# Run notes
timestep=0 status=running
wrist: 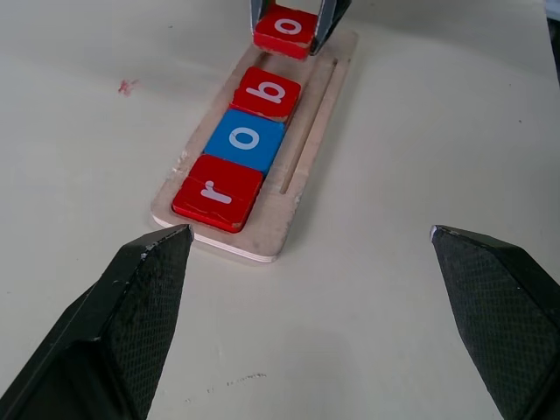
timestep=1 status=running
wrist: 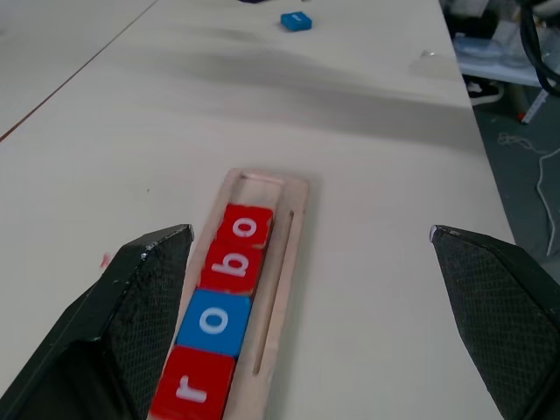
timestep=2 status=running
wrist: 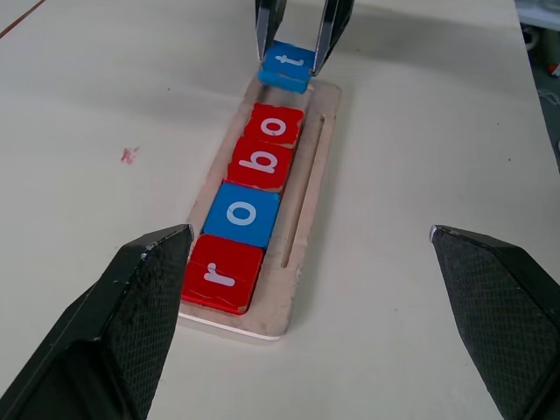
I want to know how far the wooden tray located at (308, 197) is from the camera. 18.2cm
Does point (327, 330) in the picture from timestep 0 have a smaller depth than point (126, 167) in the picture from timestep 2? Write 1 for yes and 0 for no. 1
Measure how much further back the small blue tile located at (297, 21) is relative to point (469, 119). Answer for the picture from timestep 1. 7.4cm
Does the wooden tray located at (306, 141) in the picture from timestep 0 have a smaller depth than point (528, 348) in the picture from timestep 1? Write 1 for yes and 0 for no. 0
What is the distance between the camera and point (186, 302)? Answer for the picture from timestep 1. 17.8cm
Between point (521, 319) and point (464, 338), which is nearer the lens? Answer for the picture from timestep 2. Point (521, 319)
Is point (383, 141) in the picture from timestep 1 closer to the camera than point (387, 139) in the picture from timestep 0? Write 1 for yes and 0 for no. 0
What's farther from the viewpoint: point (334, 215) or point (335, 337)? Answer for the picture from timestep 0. Point (334, 215)
